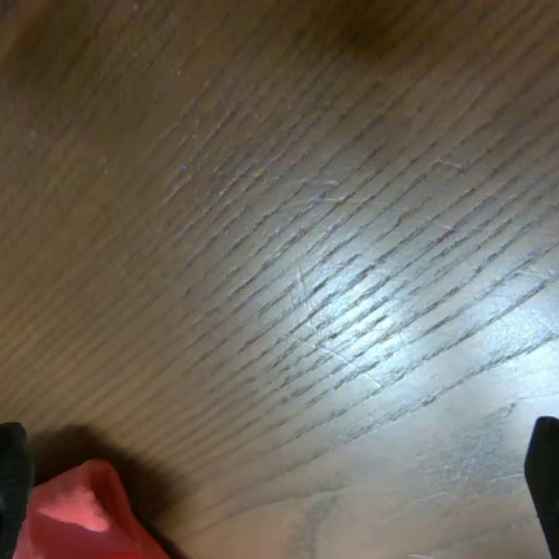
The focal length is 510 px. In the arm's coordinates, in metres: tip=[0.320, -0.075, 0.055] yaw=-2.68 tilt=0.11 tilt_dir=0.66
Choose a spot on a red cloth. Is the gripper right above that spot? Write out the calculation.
Red cloth: at (81, 522)
Going straight down, the gripper lands at: (299, 296)
Error right in the picture ≈ -0.087 m
Error up in the picture ≈ -0.111 m
Picture right, in the arm's axes = (cos(yaw), sin(yaw)) = (cos(-2.68), sin(-2.68)) = (-0.895, -0.445)
Picture up, in the arm's axes = (-sin(yaw), cos(yaw)) = (0.445, -0.895)
Move = error right × picture right + error up × picture up = -0.087 × (-0.895, -0.445) + (-0.111) × (0.445, -0.895) = (0.028, 0.138) m
Goal = tip + move = (0.320, -0.075) + (0.028, 0.138) = (0.348, 0.063) m
Distance to move = √(0.028² + 0.138²) = 0.141 m
Lined up (within 0.02 m)? 0.141 ≥ 0.02, so no
